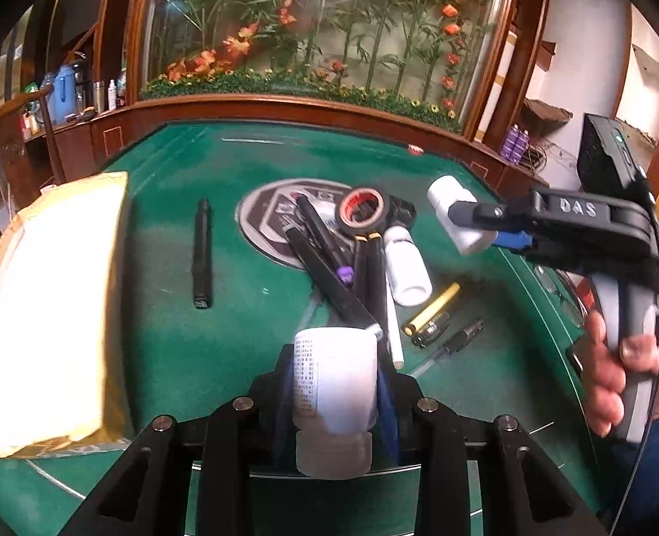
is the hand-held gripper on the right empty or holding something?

It's holding a white bottle.

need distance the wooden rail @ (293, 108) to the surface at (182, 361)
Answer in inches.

48.3

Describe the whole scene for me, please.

A gripper is over a green-topped table with a pile of markers, white bottles and a roll of tape on a round emblem. A padded envelope lies on the left, and on the right a hand holds a second gripper marked DAS. Behind the table is a curved wooden ledge with a display of plants and orange flowers.

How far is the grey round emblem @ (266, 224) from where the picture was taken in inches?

11.4

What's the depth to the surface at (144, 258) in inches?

8.6

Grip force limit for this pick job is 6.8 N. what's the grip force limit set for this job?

6.8 N

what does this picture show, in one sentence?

Two grippers each holding a white bottle over a green table scattered with markers, tape and other small items.

